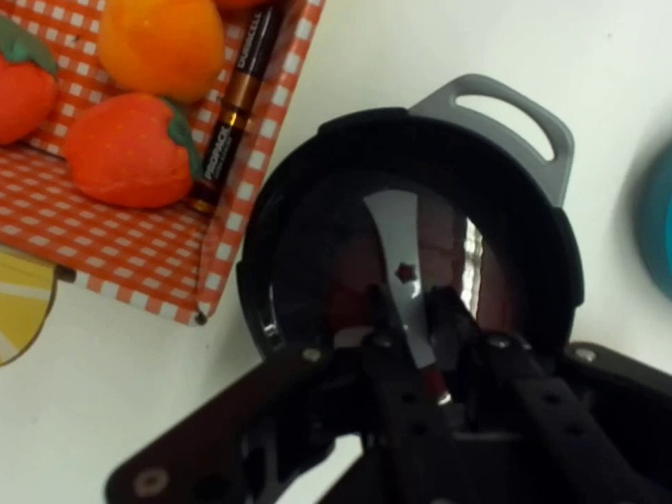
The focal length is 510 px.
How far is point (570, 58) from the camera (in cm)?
24.2
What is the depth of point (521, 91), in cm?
24.4
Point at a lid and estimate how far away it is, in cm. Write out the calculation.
Position in the image: (399, 231)
Edges: (273, 261), (494, 253)
Span in the image = √((494 − 273)² + (261 − 253)²) = 221 px
Actual span ≈ 7.8 cm
Distance = focal length × actual span / span in the image = 510 × 7.8 / 221 = 18.0 cm
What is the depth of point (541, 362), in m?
0.125
